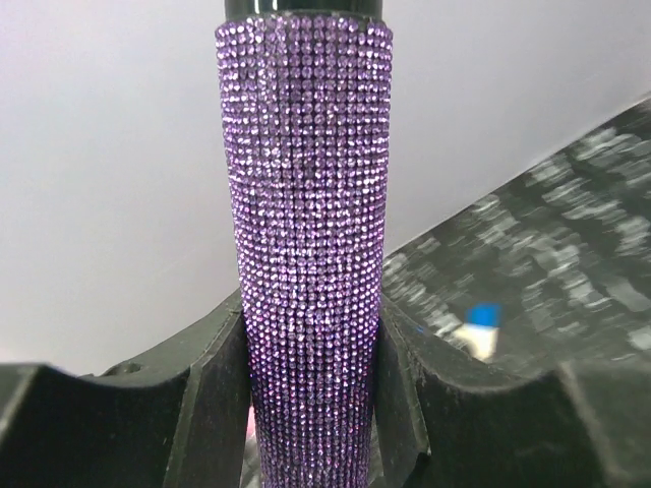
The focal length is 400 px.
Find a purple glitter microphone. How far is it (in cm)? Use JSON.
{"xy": [306, 65], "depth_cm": 8.0}
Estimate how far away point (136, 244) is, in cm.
56.6
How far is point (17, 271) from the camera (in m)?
0.526
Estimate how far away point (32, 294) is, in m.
0.553
